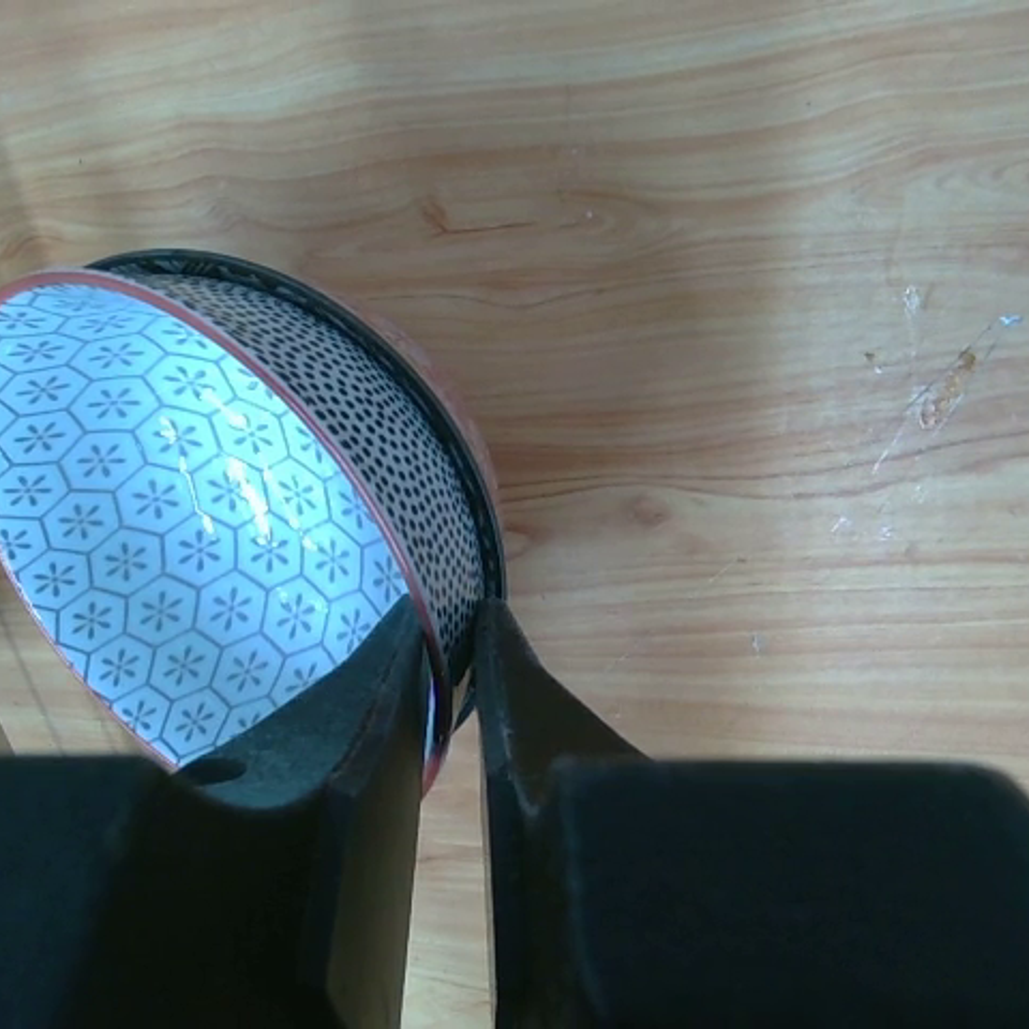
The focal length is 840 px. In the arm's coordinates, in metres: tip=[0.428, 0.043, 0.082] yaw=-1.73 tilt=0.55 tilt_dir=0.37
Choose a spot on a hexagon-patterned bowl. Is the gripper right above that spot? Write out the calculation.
Hexagon-patterned bowl: pixel (217, 487)
Going straight down, the gripper lands at: (540, 492)
Gap right in the image: about -0.066 m
Gap up in the image: about 0.008 m
Image right, in the arm's axes = (cos(yaw), sin(yaw)) = (cos(-1.73), sin(-1.73)) = (-0.159, -0.987)
Image up, in the arm's axes = (-sin(yaw), cos(yaw)) = (0.987, -0.159)
Move = gap right * image right + gap up * image up = -0.066 * (-0.159, -0.987) + 0.008 * (0.987, -0.159) = (0.018, 0.064) m
Goal = tip + move = (0.428, 0.043) + (0.018, 0.064) = (0.446, 0.107) m
Distance to move = sqrt(0.018^2 + 0.064^2) = 0.066 m
Lined up (within 0.02 m)? 0.066 >= 0.02, so no
